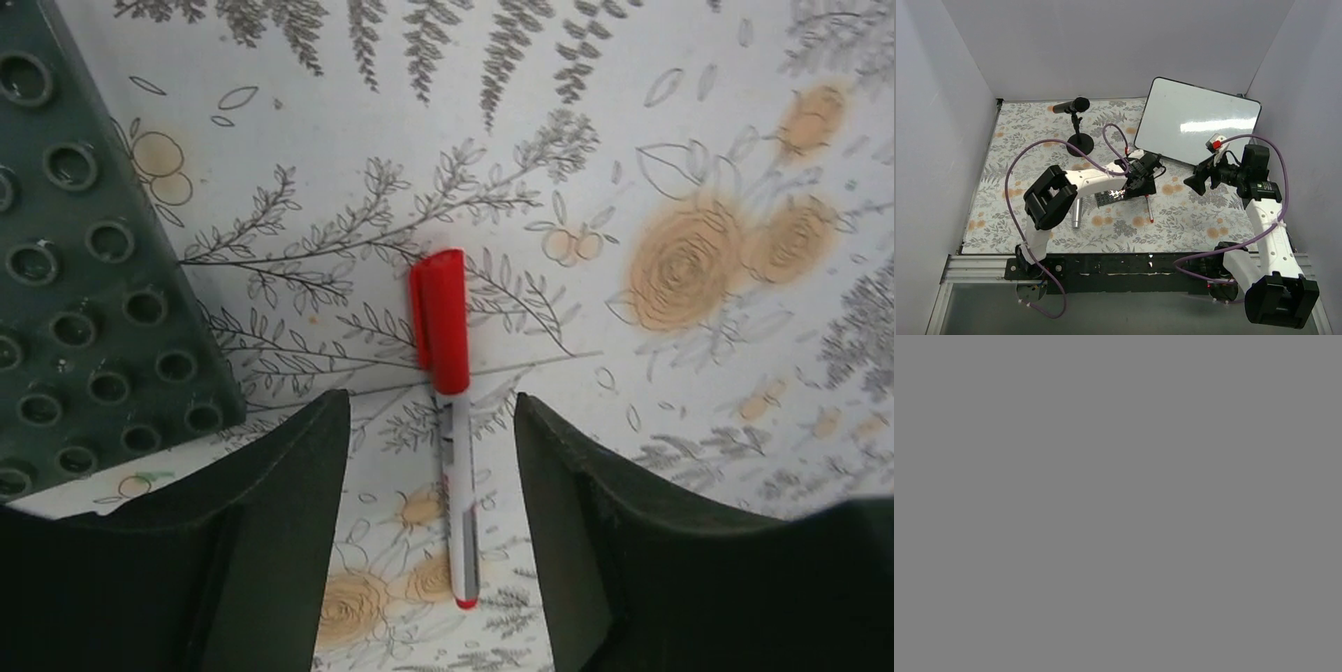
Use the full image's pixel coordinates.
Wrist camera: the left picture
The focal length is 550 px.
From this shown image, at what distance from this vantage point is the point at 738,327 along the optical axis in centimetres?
19.4

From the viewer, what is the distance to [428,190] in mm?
142

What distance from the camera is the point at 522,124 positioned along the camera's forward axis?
0.460 feet

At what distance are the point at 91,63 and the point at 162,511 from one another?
9.3cm

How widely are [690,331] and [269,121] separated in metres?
0.15

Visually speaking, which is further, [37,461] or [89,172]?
[37,461]

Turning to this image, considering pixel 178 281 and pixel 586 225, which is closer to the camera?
pixel 178 281

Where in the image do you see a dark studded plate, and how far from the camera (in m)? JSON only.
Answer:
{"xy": [84, 281], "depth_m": 0.120}

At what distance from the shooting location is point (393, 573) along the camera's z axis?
7.94 inches

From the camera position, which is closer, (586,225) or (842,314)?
(586,225)

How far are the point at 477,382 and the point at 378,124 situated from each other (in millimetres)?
82

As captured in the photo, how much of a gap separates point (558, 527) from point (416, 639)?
0.16m

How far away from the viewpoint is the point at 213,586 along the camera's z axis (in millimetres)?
63

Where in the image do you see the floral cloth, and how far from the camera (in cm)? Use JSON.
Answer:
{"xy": [698, 169], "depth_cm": 16.0}

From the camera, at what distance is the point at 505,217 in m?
0.15

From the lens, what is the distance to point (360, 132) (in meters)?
0.13

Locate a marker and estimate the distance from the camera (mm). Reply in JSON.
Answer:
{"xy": [451, 436], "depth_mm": 179}

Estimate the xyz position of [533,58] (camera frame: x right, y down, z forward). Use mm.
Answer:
(24, -69, 134)

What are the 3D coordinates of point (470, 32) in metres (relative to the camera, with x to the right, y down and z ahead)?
(0.008, -0.072, 0.127)

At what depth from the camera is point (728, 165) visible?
0.534 feet
